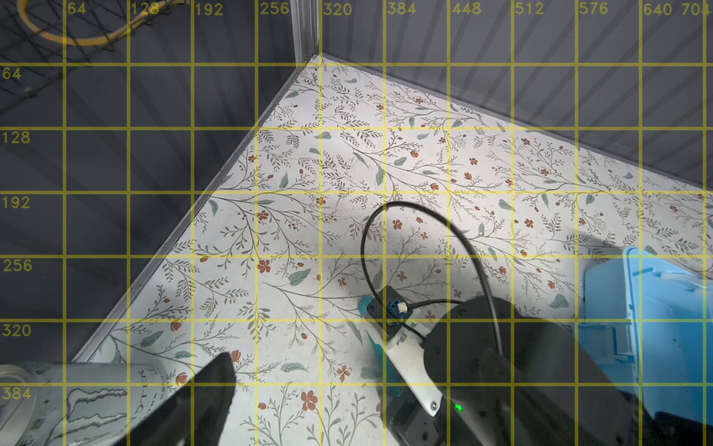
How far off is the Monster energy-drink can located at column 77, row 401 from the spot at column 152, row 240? 24.0 centimeters
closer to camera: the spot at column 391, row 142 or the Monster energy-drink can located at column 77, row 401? the Monster energy-drink can located at column 77, row 401
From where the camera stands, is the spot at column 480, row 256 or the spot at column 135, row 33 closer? the spot at column 135, row 33
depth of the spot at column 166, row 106 32.0 centimeters
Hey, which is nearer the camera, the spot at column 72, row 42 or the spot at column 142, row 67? the spot at column 72, row 42
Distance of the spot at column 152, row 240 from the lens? 36.5 centimeters
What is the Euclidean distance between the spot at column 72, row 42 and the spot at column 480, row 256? 51.3 centimeters
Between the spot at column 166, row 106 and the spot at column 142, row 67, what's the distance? 4.9 centimeters
